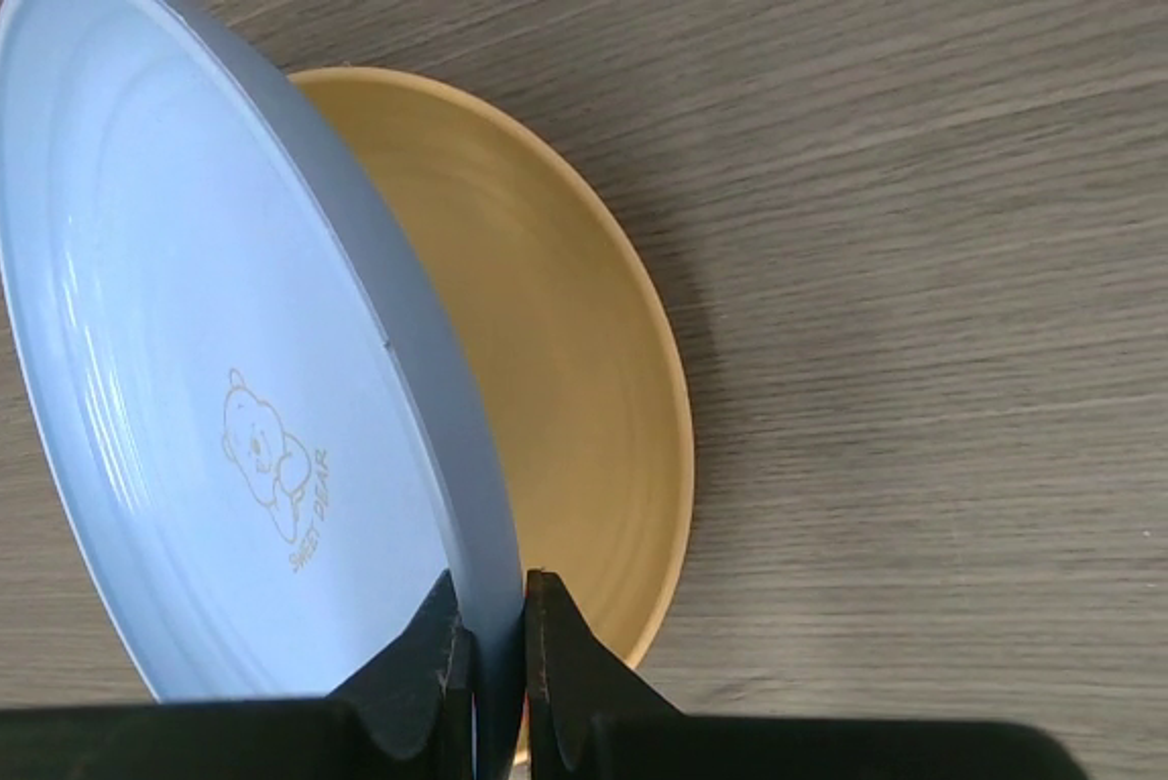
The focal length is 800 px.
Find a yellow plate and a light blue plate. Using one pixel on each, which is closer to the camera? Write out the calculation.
Yellow plate: pixel (542, 284), depth: about 20.6 cm
Light blue plate: pixel (253, 387), depth: about 18.4 cm
Comparison: 18.4 < 20.6
Closer: light blue plate
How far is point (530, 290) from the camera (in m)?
0.21
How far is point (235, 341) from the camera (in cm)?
18.2
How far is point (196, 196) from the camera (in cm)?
16.6
